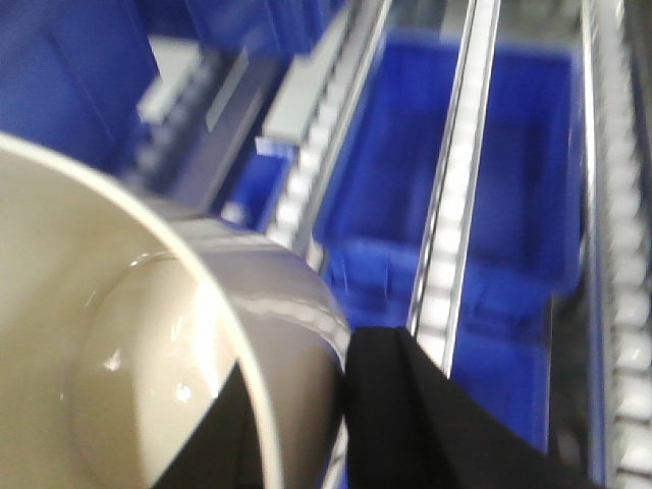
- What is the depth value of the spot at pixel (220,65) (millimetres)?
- It's roughly 587 millimetres from the lens.
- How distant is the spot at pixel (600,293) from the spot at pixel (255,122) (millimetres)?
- My estimate is 375 millimetres.
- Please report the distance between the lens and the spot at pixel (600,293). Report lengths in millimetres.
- Around 425 millimetres.
